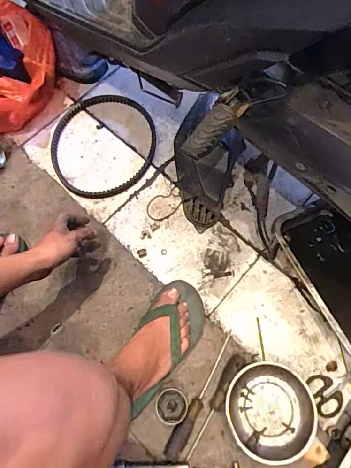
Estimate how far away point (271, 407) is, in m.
0.615
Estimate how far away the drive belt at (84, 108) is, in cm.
89.8
